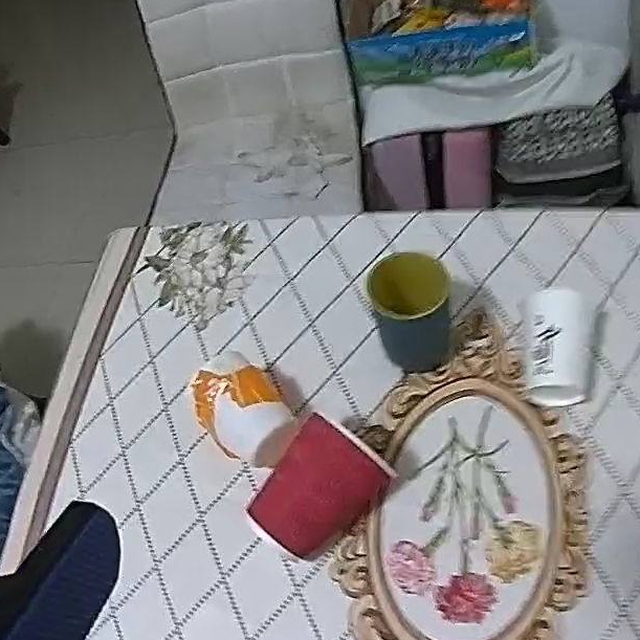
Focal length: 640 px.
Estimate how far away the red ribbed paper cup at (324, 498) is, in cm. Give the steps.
True span ≈ 8.0 cm
Endpoints: (279, 461), (354, 522)
Span in the image = √((354 − 279)² + (522 − 461)²) = 97 px
Distance from the camera = focal length × true span ÷ span in the image = 640 × 8.0 ÷ 97 = 52.8 cm
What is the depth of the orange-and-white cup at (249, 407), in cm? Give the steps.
True span ≈ 7.4 cm
Endpoints: (210, 436), (276, 387)
Span in the image = √((276 − 210)² + (436 − 387)²) = 82 px
Distance from the camera = focal length × true span ÷ span in the image = 640 × 7.4 ÷ 82 = 57.8 cm
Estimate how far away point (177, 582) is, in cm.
52.9
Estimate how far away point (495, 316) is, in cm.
64.3
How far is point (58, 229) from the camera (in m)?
1.922
